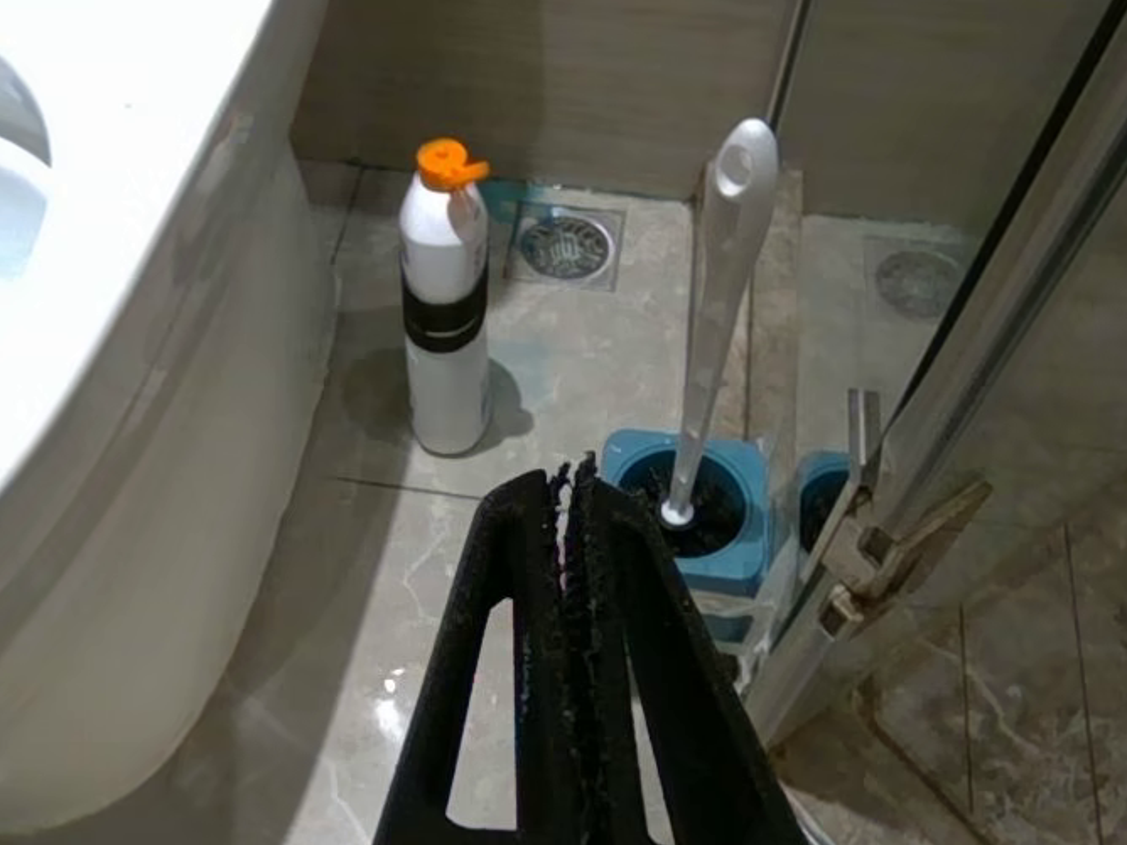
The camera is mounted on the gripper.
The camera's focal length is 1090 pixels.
Input: If the white cleaner bottle @ [441, 209] were turned to face the floor drain @ [913, 277], would it be facing to the right or left in the photo?
Output: Right
Input: Putting the white cleaner bottle @ [441, 209] into the spot the floor drain @ [913, 277] currently occupies means moving it which way in the image, left or right?
Output: Right
